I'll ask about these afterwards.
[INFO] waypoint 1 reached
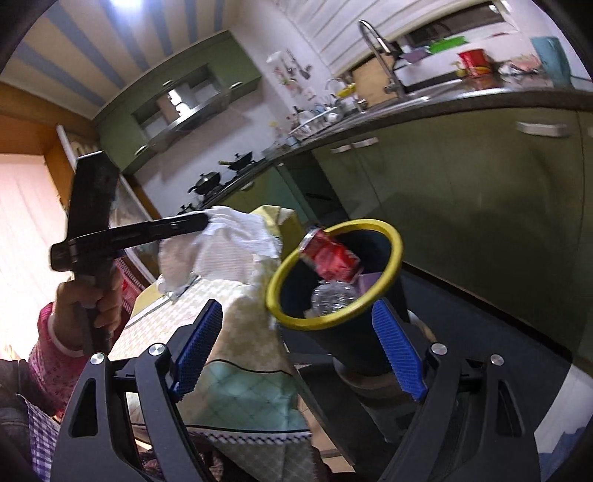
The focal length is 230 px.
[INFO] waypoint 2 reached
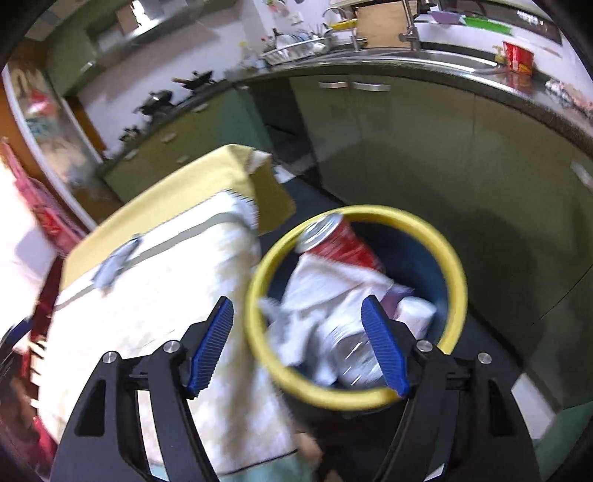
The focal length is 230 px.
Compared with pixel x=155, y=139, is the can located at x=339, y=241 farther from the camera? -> no
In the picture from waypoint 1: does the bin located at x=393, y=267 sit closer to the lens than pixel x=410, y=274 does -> yes
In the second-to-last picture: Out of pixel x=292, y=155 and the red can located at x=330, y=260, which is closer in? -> Looks like the red can located at x=330, y=260.
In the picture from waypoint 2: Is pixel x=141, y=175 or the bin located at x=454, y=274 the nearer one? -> The bin located at x=454, y=274 sits closer.
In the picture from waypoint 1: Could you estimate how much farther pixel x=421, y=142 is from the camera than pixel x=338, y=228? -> Pixel x=421, y=142 sits 0.078 m further back.
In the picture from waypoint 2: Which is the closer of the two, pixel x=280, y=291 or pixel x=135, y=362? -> Pixel x=135, y=362 is closer.
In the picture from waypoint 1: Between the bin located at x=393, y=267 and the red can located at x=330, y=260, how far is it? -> ~0.136 m
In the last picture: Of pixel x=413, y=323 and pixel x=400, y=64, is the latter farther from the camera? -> yes
